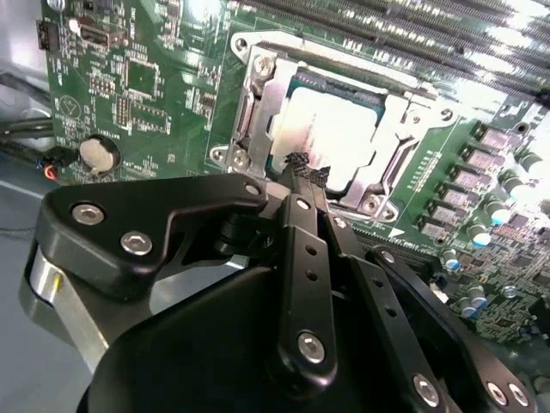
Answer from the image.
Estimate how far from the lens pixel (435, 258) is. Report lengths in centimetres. About 19 cm from the camera.
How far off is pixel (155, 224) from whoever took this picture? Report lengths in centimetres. Maybe 8 cm.
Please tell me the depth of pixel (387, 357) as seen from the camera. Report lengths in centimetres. Somewhere near 7 cm.
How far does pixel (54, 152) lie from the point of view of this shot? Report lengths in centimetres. Roughly 19 cm from the viewpoint.
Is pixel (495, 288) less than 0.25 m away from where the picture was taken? Yes
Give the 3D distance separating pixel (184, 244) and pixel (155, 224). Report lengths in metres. ~0.02 m
